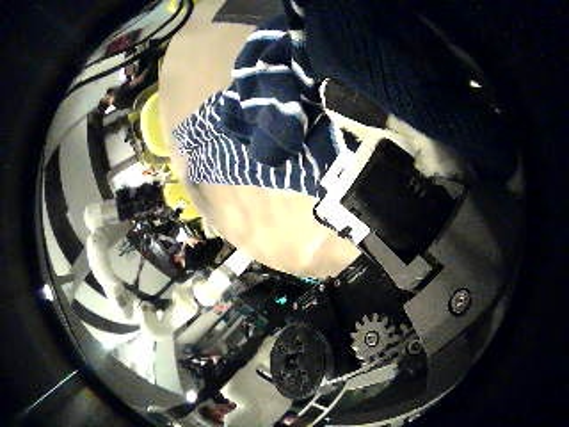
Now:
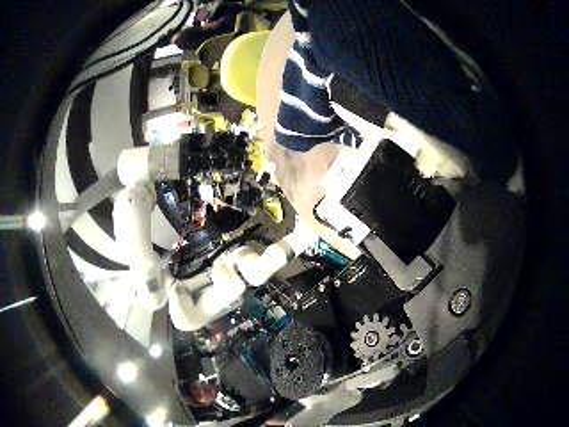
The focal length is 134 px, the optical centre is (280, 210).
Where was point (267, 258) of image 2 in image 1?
[212, 281]
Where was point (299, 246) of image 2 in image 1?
[238, 264]
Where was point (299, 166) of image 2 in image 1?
[206, 202]
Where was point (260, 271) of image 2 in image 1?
[208, 292]
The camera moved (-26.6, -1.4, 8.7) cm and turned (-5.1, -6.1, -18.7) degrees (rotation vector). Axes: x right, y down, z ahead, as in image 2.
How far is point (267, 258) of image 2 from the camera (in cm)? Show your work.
Match in image 1: (212, 281)
Lens distortion: too large to triangulate
Depth ≈ 46.2 cm
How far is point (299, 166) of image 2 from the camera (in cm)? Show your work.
Match in image 1: (206, 202)
Lens distortion: too large to triangulate
Depth ≈ 41.8 cm
